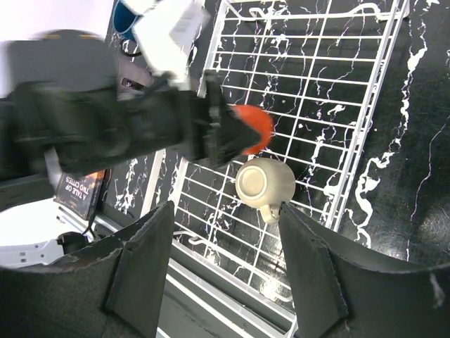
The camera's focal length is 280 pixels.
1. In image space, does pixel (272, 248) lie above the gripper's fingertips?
no
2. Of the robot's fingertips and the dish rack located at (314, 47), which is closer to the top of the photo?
the dish rack located at (314, 47)
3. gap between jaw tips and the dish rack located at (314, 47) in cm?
34.3
